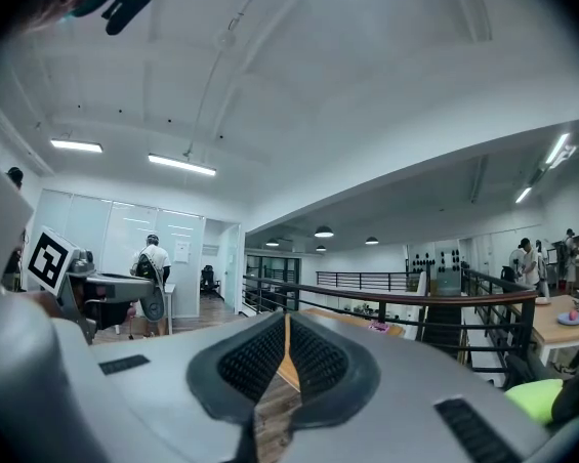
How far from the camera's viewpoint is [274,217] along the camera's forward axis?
3.070 m

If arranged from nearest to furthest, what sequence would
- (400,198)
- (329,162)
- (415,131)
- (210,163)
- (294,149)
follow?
(415,131)
(329,162)
(294,149)
(210,163)
(400,198)

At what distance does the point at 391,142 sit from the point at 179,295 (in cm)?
451.7

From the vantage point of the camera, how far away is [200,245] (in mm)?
3397

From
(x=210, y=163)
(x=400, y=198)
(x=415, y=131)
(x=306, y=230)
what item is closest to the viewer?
(x=415, y=131)

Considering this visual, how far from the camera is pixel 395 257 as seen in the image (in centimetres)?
575.5

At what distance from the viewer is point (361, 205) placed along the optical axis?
5.114 meters

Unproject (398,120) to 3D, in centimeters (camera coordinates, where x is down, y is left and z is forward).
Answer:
(-121.1, -116.8, 127.6)

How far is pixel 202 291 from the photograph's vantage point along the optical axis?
5.209m

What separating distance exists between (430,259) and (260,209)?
23.766ft

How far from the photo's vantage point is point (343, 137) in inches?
73.79

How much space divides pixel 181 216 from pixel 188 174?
1035mm

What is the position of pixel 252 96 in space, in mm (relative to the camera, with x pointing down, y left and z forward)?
(-2187, 595, 2039)

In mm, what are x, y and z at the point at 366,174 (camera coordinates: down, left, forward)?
(-630, -844, 1560)

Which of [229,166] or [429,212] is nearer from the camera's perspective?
[229,166]

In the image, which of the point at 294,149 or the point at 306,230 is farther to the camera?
the point at 306,230

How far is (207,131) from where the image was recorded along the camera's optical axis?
8.523ft

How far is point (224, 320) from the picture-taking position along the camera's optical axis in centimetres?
312.0

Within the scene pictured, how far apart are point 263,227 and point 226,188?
5.010 feet

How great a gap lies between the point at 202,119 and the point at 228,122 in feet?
1.591

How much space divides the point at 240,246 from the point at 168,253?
5.682 feet

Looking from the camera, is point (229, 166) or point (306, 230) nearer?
point (229, 166)

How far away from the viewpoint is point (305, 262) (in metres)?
8.662
